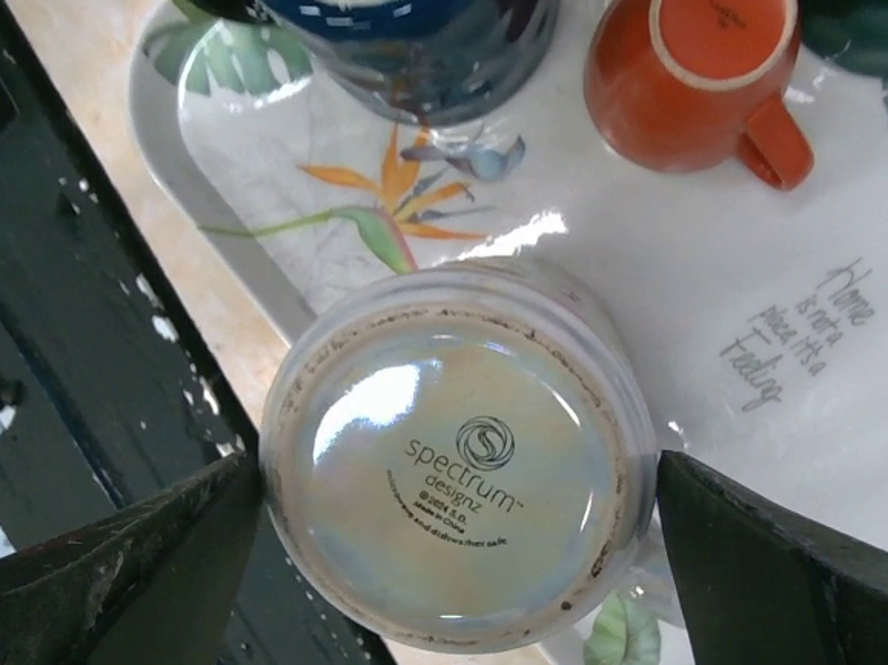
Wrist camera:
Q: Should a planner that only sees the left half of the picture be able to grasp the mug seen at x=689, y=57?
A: No.
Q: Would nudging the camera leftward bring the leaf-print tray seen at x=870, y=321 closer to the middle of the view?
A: No.
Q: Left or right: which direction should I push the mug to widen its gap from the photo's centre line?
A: Right.
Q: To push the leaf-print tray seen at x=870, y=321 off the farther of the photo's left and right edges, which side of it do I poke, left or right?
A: Right.
